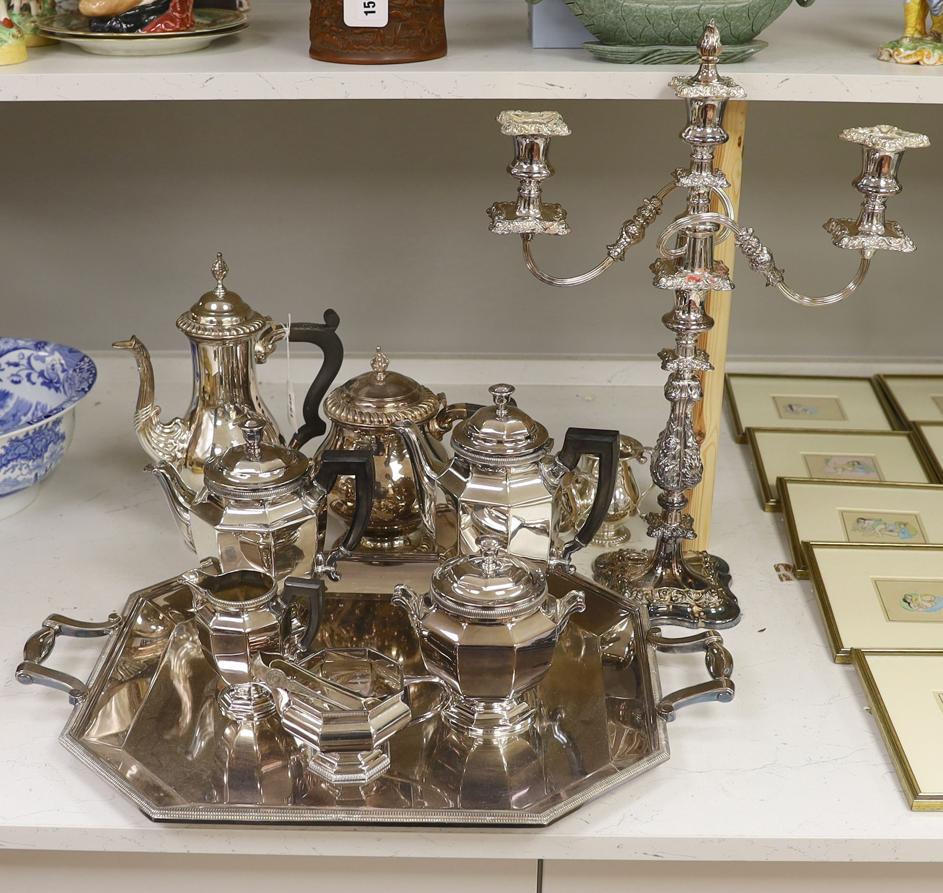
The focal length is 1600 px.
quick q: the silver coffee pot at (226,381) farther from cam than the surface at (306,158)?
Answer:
no
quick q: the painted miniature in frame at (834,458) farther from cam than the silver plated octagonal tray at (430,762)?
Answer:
yes
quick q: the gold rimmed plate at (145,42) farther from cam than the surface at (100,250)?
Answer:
no
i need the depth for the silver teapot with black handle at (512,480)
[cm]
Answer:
~151.0 centimeters
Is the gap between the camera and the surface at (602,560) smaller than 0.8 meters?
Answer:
no
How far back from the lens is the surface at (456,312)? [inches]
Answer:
~82.8 inches
